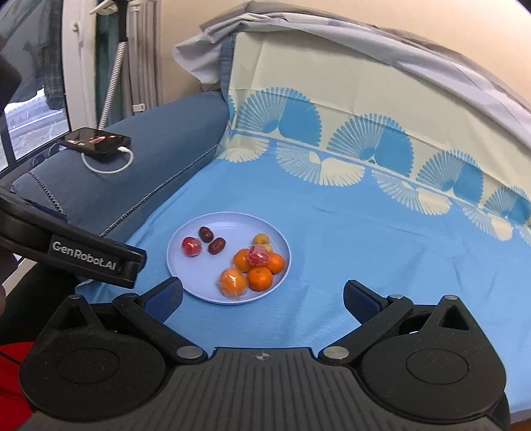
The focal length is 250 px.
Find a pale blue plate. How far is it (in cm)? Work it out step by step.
Location: (198, 273)
Edges: (166, 250), (289, 266)
Span in the image = √((289 - 166)² + (266 - 250)²) = 124 px
Real span ≈ 19.9 cm
Distance = focal length × real span / span in the image = 250 × 19.9 / 124 = 40.1 cm
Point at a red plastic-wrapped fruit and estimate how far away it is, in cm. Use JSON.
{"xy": [192, 247], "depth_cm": 38.9}
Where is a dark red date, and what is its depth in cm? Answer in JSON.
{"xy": [216, 246], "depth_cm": 40.9}
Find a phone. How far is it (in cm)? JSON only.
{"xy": [89, 141], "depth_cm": 35.6}
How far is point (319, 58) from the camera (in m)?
0.610
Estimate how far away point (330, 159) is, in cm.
72.0
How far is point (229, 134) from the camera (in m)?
0.747
